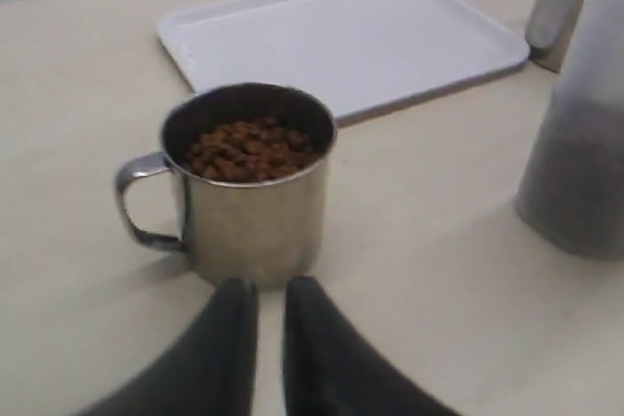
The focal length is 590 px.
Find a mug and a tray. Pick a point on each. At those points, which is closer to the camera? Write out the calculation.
Mug: pixel (254, 231), depth ≈ 26.2 cm
Tray: pixel (373, 40), depth ≈ 47.8 cm
Compare the depths: 26.2 < 47.8
Closer: mug
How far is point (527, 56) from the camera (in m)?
0.449
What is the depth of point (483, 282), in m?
0.299
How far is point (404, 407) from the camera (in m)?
0.070
